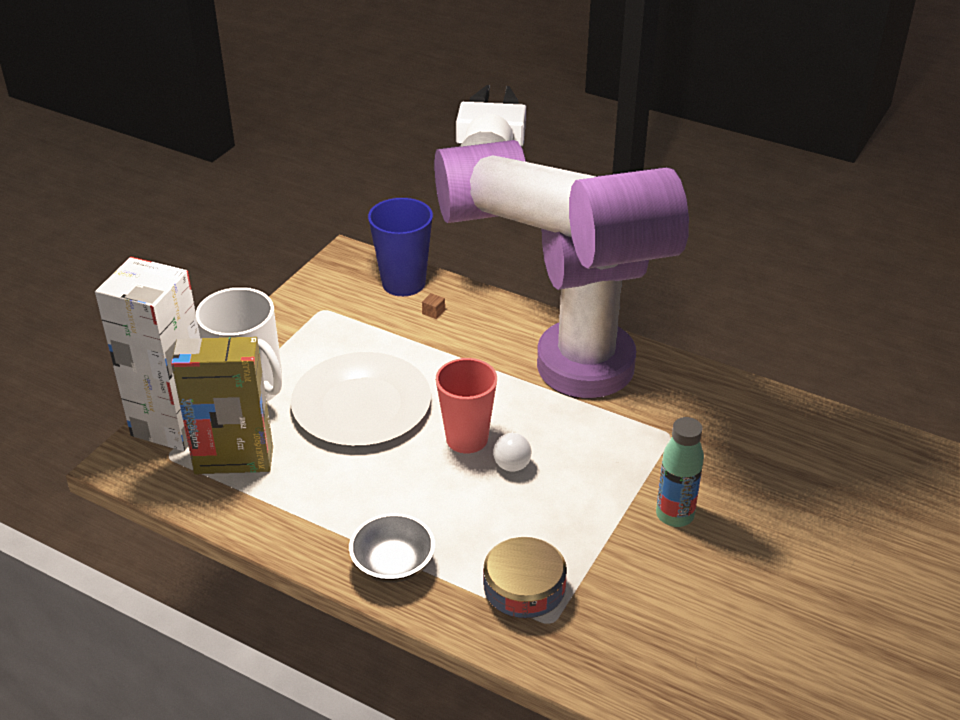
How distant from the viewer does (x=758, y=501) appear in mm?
1392

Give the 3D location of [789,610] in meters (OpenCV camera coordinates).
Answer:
(0.314, 0.254, 1.277)

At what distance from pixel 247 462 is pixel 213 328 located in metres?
0.193

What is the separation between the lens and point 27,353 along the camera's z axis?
274.0 cm

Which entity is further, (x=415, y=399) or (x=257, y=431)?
(x=415, y=399)

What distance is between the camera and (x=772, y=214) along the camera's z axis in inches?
124.16

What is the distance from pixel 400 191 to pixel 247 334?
1.840 meters

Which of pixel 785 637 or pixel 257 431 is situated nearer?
pixel 785 637

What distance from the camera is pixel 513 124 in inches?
66.01

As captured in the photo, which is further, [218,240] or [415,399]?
[218,240]

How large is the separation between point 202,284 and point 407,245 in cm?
143.0

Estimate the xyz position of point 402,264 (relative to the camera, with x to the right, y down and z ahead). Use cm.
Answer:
(-10.1, -12.4, 163.5)

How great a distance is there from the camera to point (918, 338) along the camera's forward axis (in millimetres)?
2779

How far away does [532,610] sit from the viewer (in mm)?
1256

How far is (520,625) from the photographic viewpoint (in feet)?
4.141

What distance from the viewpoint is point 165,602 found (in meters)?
2.218

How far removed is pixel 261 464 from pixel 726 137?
234.0 centimetres
